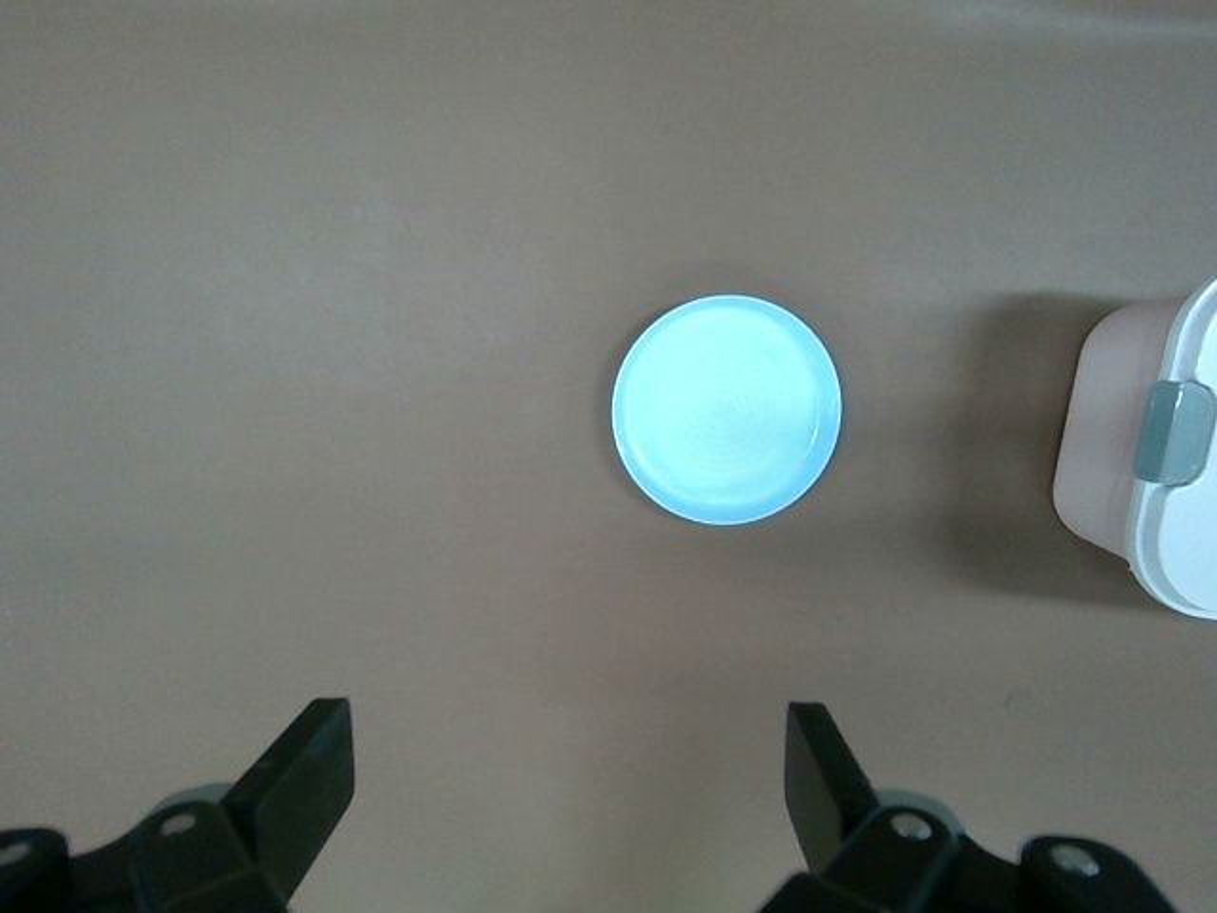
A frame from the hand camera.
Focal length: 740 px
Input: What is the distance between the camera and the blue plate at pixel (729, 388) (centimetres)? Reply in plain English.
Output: The range from the camera to the blue plate at pixel (729, 388) is 60.7 centimetres.
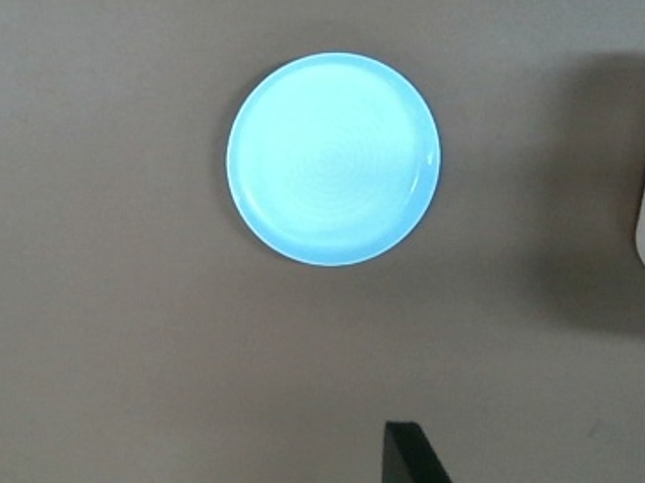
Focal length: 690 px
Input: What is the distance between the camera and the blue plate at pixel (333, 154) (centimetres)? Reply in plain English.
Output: The range from the camera to the blue plate at pixel (333, 154) is 60.7 centimetres.
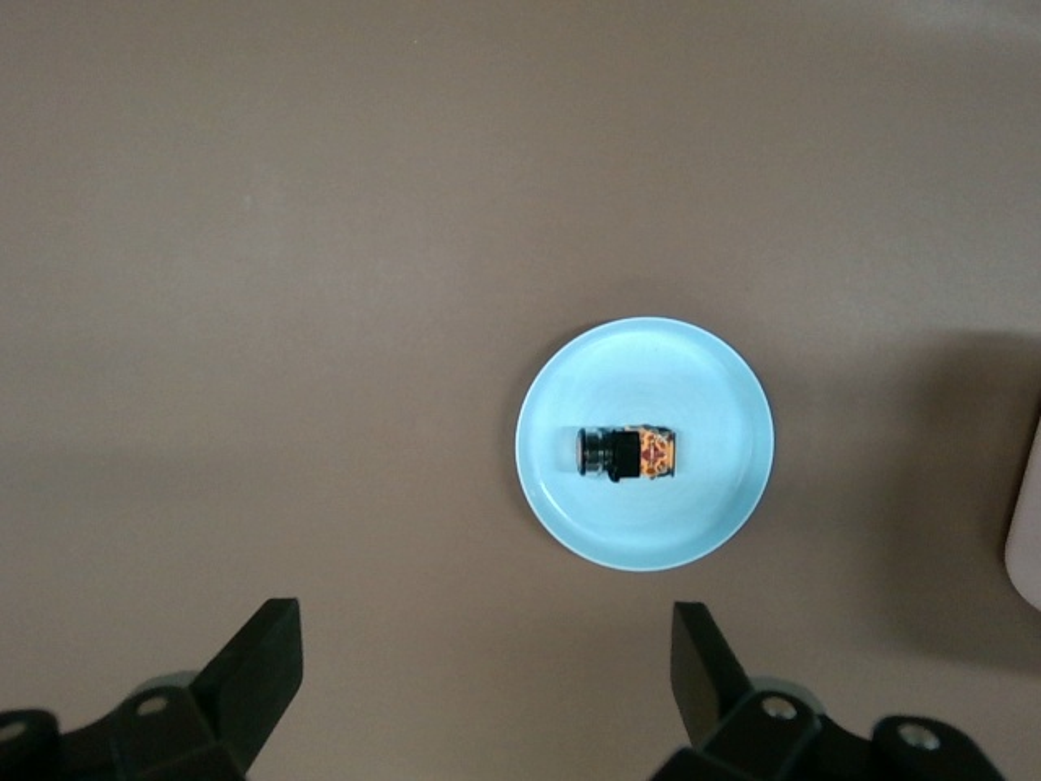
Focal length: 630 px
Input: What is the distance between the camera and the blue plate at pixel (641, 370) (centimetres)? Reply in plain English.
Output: The range from the camera to the blue plate at pixel (641, 370) is 46.1 centimetres.
